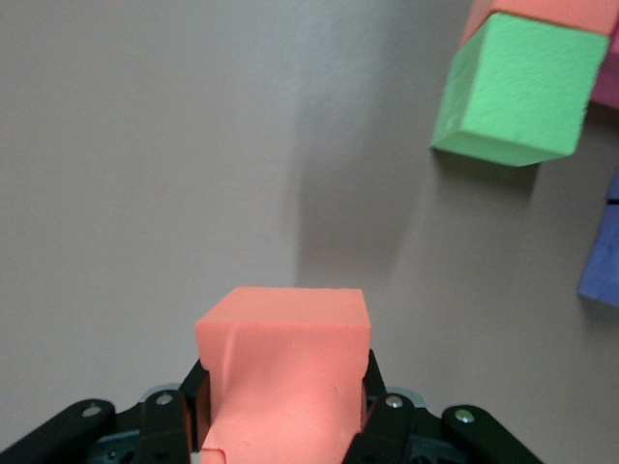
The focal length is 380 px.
Operator: distance camera the spot at pixel (523, 153)
1: 30.7 centimeters 2: 21.0 centimeters
Robot: 2
Operator: How far is the spot at pixel (441, 206) located from the spot at pixel (589, 213)?
1: 9.7 centimeters 2: 5.0 centimeters
Robot: 1
Operator: Need the farther of the orange block at (285, 362) and the spot at pixel (589, 213) from the camera.
1: the orange block at (285, 362) 2: the spot at pixel (589, 213)
Robot: 2
Operator: How far off is the spot at pixel (132, 387) from whoever took this picture?
1: 41.1 centimeters 2: 28.9 centimeters
Robot: 2
Operator: How much distance separates the camera from the spot at pixel (141, 245)?
1: 16.5 centimeters 2: 27.7 centimeters
Robot: 2
Operator: what is distance of the spot at pixel (391, 345) to the camera
1: 6.7 centimeters 2: 13.4 centimeters 3: 3.3 centimeters 4: 26.8 centimeters
Robot: 4
Operator: If I'm looking through this camera, how far away is the spot at pixel (441, 206)?
1: 13.4 centimeters 2: 25.6 centimeters
Robot: 2
Operator: Quick check: how far is the orange block at (285, 362) from the spot at pixel (141, 245)?
1: 19.1 centimeters 2: 60.8 centimeters 3: 34.1 centimeters
Robot: 1
